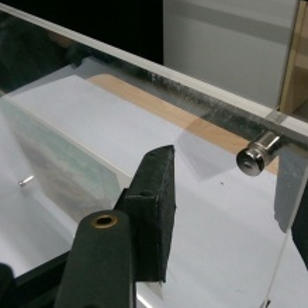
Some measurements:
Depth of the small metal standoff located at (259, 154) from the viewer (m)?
Roughly 0.073 m.
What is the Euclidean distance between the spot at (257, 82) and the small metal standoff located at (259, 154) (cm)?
It's about 152.2 cm.
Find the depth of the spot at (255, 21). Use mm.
Roughly 1316 mm.
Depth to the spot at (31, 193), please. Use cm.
That's 40.4 cm.
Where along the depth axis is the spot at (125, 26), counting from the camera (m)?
Its depth is about 1.286 m.
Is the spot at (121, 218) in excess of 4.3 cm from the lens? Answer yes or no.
Yes
